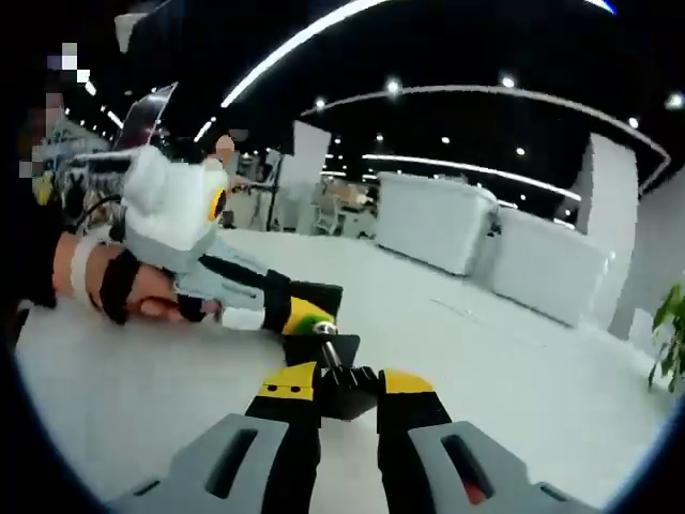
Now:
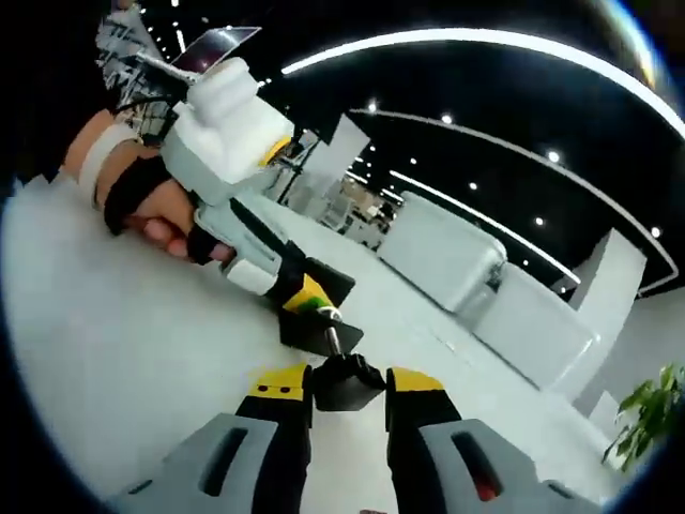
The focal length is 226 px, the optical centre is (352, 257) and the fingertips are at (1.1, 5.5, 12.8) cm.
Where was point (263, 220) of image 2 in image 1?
[238, 261]
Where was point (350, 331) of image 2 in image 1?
[346, 340]
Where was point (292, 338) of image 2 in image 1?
[297, 358]
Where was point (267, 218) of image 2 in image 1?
[241, 259]
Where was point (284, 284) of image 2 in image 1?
[273, 314]
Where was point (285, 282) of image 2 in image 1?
[274, 312]
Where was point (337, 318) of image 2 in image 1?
[331, 331]
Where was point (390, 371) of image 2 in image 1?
[382, 373]
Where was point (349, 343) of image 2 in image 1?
[347, 352]
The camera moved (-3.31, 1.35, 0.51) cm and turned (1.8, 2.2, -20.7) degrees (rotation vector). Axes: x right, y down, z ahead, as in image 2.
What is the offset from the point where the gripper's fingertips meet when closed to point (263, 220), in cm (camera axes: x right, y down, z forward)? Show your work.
Match in image 1: (238, 261)
Lens distortion: too large to triangulate
Depth by eye: about 16.9 cm
Right of the camera: about -7.1 cm
Down from the camera: about -3.0 cm
From the fingertips = (right, down, depth) - fingertips = (-7.1, -3.0, 16.9) - (1.1, 5.5, 12.8) = (-8.2, -8.5, 4.1) cm
Between the fingers? no
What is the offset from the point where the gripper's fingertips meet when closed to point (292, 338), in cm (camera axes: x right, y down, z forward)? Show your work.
Match in image 1: (297, 358)
Lens distortion: too large to triangulate
Depth by eye: about 14.6 cm
Right of the camera: about -4.1 cm
Down from the camera: about 5.7 cm
From the fingertips = (right, down, depth) - fingertips = (-4.1, 5.7, 14.6) - (1.1, 5.5, 12.8) = (-5.2, 0.2, 1.8) cm
Between the fingers? no
